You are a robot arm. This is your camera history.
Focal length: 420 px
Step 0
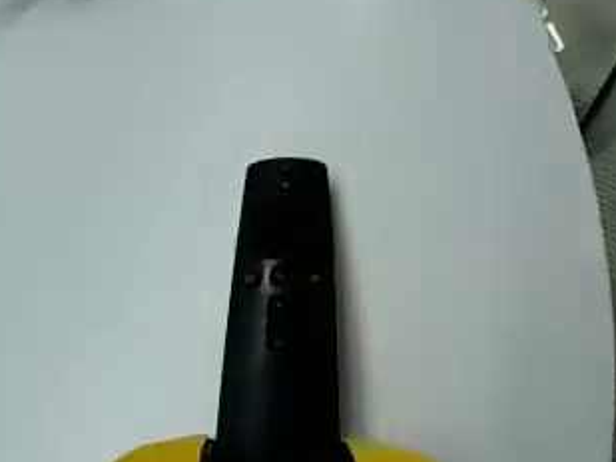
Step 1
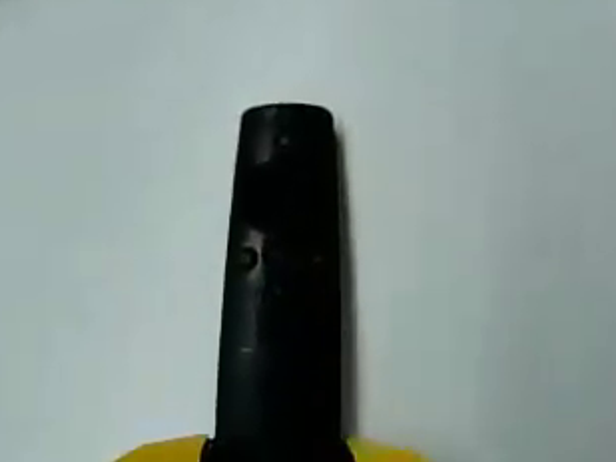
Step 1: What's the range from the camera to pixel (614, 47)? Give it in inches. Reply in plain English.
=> 6.7 in, roughly.
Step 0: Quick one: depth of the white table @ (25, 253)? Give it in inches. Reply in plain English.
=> It's 7.4 in away.
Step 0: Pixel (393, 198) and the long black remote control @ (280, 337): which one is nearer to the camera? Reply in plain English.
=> The long black remote control @ (280, 337) is in front.
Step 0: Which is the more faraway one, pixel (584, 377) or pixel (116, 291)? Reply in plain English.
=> I think pixel (116, 291).
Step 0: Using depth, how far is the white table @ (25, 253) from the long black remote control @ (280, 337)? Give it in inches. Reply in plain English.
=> It's about 6.2 in.
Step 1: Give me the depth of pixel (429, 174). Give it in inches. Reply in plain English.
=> Approximately 6.2 in.
